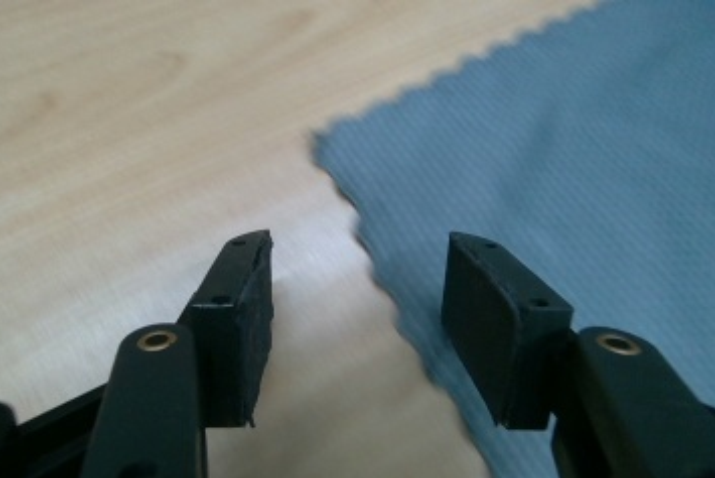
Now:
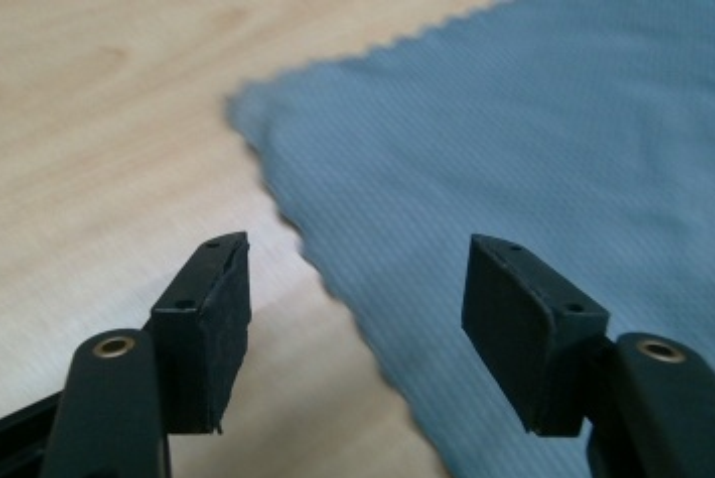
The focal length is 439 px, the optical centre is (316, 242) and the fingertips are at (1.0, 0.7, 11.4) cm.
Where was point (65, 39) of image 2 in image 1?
[124, 44]
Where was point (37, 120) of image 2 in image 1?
[93, 130]
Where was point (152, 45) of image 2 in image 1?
[212, 50]
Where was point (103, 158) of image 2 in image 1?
[159, 172]
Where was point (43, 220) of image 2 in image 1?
[94, 239]
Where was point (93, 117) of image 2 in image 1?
[150, 128]
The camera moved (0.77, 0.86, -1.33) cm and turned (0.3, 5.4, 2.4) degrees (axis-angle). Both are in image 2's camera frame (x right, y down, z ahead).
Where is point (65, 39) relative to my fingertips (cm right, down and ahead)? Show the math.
Match in image 1: (124, 44)
Lens distortion: small
Corrected for the turn = (124, 44) rotated by (-0.3, -5.4, -2.4) degrees = (64, 47)
Disparity in y = 47 - 39 = 8 px, too small to triangulate
Depth by eye ≈ 15.5 cm
Right of the camera ≈ -9.0 cm
Down from the camera ≈ -7.3 cm
Offset = (right, down, depth) - fingertips = (-9.0, -7.3, 15.5) - (1.0, 0.7, 11.4) = (-10.0, -8.0, 4.1) cm
Would the fingertips close on that exact spot? no
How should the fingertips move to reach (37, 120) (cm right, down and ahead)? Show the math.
Match in image 1: (93, 130)
Lens distortion: small
Corrected for the turn = (93, 130) rotated by (-0.3, -5.4, -2.4) degrees = (34, 137)
Disparity in y = 137 - 120 = 17 px
Pixels from centre = 137 - 242 = -105 px
Depth = (focal length * move down - pixels from centre * move ahead) / disparity = (439 * 0.86 - (-105) * (-1.33)) / 17 = (377.54 - 139.65) / 17 = 237.89 / 17 = 14.0 cm
Right of the camera = (x - centre x) * depth / focal length = (37 - 316) * 14.0 / 439 = -8.9 cm
Down from the camera = (y - centre y) * depth / focal length = (120 - 242) * 14.0 / 439 = -3.9 cm
Offset = (right, down, depth) - fingertips = (-8.9, -3.9, 14.0) - (1.0, 0.7, 11.4) = (-9.9, -4.6, 2.6) cm
Would the fingertips close on that exact spot? no
